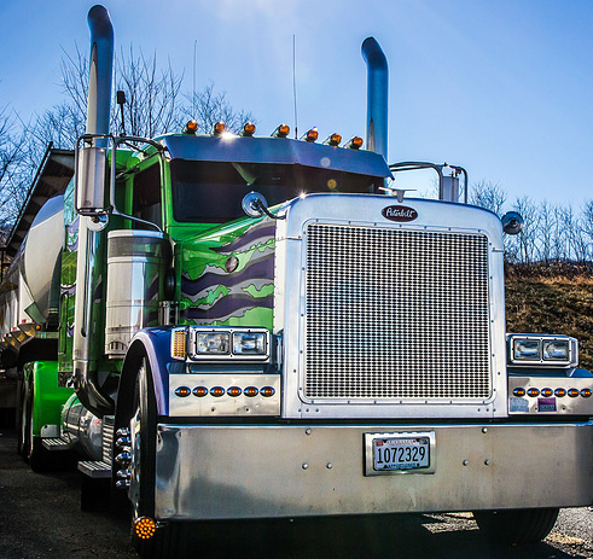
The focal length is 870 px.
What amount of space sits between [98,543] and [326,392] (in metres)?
2.12

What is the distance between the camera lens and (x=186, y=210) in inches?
256

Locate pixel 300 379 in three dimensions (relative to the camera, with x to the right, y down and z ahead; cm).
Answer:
(2, 56, 483)

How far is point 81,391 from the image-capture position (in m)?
7.19

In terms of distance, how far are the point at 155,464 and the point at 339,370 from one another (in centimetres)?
115

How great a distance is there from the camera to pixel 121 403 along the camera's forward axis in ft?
18.8

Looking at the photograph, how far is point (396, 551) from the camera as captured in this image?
18.5ft

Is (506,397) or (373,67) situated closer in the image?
(506,397)

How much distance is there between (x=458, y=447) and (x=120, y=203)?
3.48 metres

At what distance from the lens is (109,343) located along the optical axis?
6.39m

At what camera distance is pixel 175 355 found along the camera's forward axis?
4760mm

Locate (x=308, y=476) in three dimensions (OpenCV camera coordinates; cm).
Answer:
(7, 107, 469)

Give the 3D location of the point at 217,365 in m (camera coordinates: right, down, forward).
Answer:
(-0.43, 0.47, 4.74)

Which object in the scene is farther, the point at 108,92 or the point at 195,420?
the point at 108,92

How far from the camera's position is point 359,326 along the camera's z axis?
16.3 ft

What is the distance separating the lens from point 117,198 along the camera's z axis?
276 inches

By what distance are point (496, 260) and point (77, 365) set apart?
11.8ft

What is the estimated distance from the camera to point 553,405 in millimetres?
5298

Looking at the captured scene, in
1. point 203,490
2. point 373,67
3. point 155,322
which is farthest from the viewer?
point 373,67

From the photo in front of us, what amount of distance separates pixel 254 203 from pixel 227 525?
271cm

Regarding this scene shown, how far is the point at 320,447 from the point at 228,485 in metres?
0.54

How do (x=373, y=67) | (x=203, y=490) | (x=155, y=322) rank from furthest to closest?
(x=373, y=67), (x=155, y=322), (x=203, y=490)

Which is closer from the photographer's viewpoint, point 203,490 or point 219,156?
point 203,490
